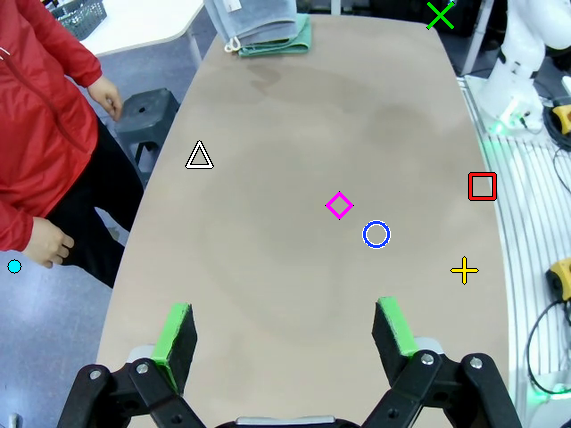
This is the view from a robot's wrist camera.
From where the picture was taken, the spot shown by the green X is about 1988 mm away.
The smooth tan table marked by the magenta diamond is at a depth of 489 mm.
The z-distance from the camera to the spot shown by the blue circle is 461 mm.
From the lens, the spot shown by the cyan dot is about 1507 mm away.
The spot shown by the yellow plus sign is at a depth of 421 mm.
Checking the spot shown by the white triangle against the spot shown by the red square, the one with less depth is the spot shown by the red square.
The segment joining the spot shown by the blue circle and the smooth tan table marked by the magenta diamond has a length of 72 mm.
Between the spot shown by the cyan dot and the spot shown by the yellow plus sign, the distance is 2241 mm.
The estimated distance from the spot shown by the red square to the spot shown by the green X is 2352 mm.
